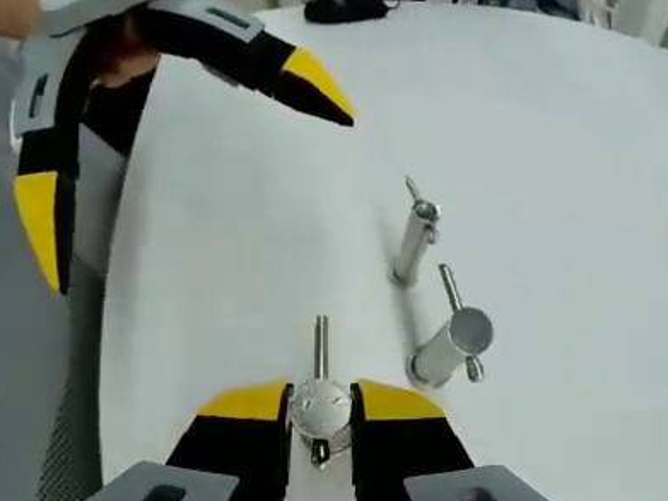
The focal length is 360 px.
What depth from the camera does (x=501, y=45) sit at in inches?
14.97

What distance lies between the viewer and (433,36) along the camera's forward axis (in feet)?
1.241

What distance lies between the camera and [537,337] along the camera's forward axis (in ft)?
0.624

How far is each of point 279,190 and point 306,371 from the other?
0.408 ft

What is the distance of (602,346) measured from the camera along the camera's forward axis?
18.4cm

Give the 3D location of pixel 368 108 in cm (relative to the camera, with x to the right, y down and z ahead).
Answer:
(3.1, -12.1, 29.3)

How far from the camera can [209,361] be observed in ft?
0.600

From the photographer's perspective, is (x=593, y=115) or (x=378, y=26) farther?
(x=378, y=26)

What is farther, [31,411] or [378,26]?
[378,26]

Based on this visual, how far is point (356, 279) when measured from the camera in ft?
0.692

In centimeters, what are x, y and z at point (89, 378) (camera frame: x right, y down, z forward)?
(-17.2, 9.6, 20.4)

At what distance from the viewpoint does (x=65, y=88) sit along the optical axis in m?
0.117

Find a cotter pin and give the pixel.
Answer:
(320, 337)

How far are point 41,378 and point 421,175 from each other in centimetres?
30.1

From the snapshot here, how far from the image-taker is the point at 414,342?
0.627 ft

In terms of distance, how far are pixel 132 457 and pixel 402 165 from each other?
0.260 meters

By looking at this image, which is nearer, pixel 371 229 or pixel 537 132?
pixel 371 229

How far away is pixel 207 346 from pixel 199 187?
0.119 metres
